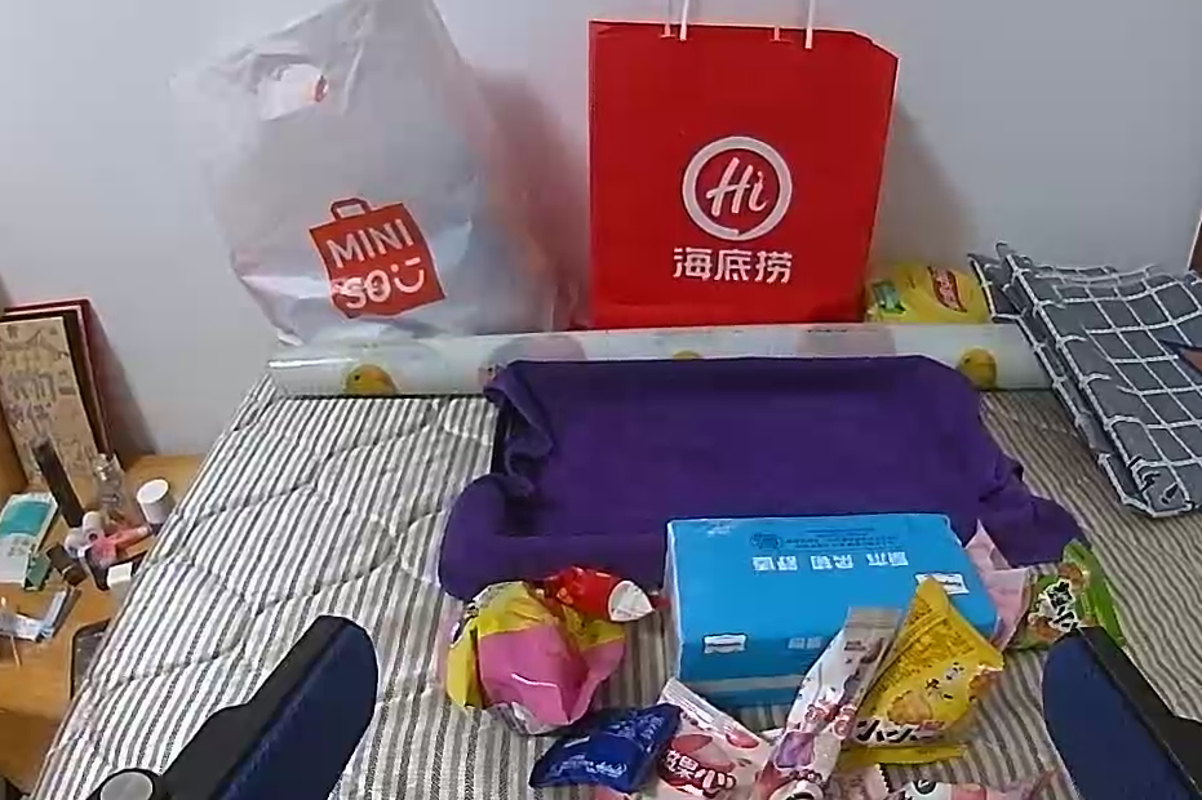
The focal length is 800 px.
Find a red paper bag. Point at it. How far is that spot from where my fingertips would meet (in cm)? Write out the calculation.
Where the fingertips would meet: pixel (706, 608), depth ≈ 13.1 cm
Red paper bag: pixel (740, 149), depth ≈ 58.5 cm
Ahead = object depth - fingertip depth = 58.5 - 13.1 = 45.4 cm
Right of the fingertips ≈ 2.5 cm
Down from the fingertips ≈ -22.7 cm
Distance = √(ahead² + right² + down²) = √(45.4² + 2.5² + (-22.7)²) = 50.8 cm
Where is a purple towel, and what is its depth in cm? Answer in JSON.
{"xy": [611, 450], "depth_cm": 55.2}
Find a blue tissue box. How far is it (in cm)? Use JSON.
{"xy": [761, 591], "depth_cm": 36.5}
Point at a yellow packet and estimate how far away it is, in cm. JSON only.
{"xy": [940, 666], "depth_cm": 30.6}
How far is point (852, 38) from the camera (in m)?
0.62
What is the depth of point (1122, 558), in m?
0.48
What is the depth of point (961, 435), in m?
0.55
